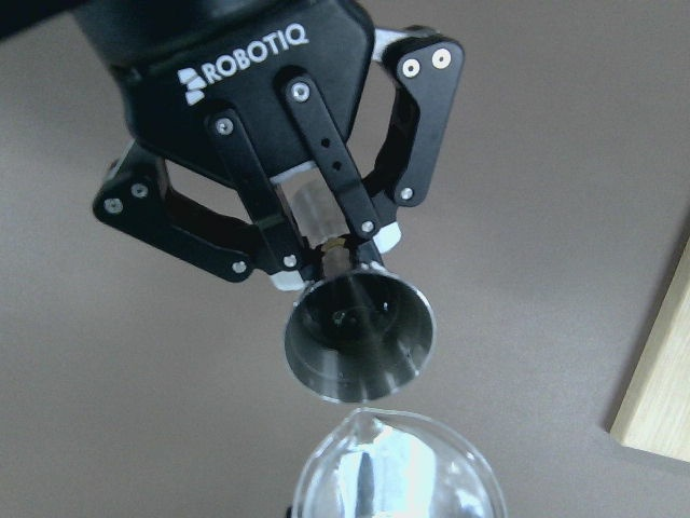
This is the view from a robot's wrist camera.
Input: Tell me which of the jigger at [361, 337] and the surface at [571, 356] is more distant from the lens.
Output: the surface at [571, 356]
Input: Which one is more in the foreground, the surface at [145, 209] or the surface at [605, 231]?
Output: the surface at [145, 209]
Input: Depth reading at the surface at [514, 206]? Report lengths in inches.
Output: 14.3 inches
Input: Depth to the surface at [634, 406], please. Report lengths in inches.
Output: 15.1 inches
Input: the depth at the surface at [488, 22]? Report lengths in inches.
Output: 13.3 inches
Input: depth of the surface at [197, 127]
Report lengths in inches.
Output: 6.1 inches
